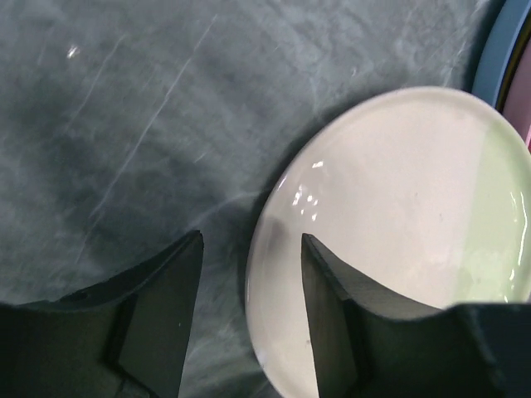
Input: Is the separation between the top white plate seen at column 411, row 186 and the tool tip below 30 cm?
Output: yes
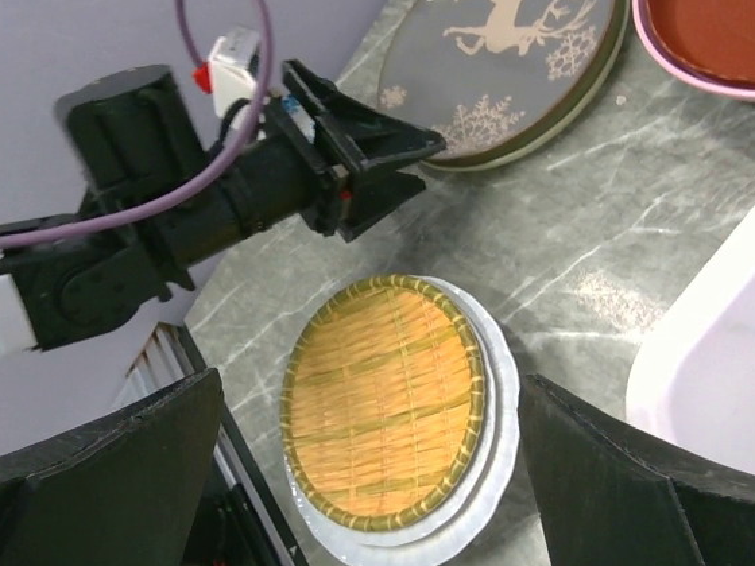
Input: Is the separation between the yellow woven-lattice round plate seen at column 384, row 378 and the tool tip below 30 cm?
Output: yes
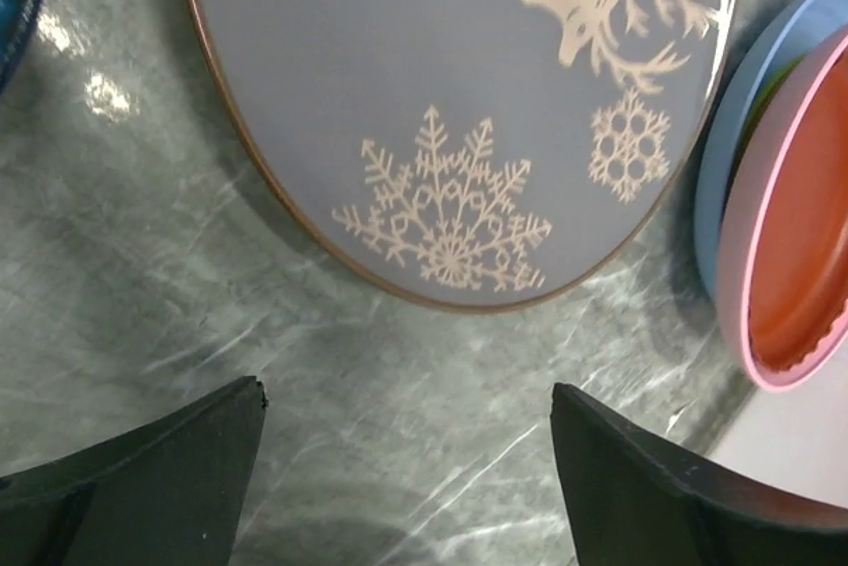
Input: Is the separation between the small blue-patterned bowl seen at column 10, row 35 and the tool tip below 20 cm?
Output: yes
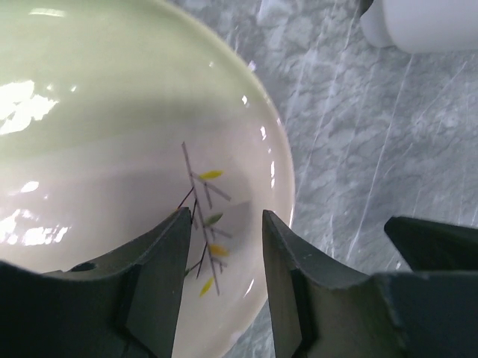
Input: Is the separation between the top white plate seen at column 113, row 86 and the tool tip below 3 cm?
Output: no
